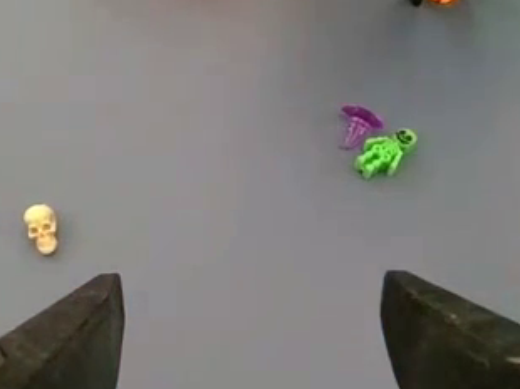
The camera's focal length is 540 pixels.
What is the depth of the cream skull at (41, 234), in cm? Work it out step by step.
True span: about 2.4 cm
Opposite edges: (41, 203), (41, 254)
Span in the image = 254 - 203 = 51 px
Depth = focal length * true span / span in the image = 540 * 2.4 / 51 = 25.4 cm
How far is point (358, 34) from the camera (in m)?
0.325
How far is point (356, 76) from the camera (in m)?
0.311
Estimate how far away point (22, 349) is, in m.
0.071
